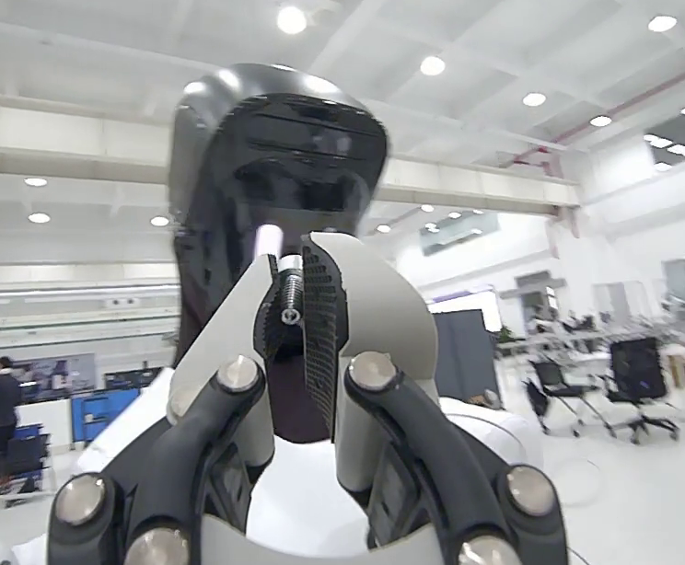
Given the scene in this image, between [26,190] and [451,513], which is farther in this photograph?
[26,190]

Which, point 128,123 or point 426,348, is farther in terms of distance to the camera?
point 128,123

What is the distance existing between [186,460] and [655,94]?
25.062ft

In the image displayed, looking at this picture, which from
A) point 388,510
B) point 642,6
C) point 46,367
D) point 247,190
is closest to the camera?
point 388,510

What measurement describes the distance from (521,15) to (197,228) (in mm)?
5094

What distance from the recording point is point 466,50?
14.991ft

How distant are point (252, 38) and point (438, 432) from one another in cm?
482.2

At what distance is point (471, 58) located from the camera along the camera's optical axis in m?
4.730

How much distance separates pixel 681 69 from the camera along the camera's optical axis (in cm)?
539.8

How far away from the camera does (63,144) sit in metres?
4.220

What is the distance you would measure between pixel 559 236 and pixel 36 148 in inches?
283.00

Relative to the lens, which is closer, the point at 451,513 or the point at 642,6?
the point at 451,513

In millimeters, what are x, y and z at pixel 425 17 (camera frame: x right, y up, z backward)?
(781, 2581, -4184)

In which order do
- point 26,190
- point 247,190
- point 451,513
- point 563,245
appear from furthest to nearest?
point 563,245 > point 26,190 > point 247,190 > point 451,513

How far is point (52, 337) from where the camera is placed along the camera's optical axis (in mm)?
5949

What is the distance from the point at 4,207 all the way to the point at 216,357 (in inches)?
284.36

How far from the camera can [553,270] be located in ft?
22.897

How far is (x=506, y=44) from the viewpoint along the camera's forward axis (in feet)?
15.229

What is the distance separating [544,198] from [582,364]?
3.219 metres

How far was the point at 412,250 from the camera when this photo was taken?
21.133 ft

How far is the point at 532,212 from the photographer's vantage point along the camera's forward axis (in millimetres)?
6929

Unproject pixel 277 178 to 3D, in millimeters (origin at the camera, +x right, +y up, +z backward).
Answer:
(-50, 74, -314)

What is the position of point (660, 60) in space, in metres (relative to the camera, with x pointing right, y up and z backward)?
(3.870, 2.708, -5.166)
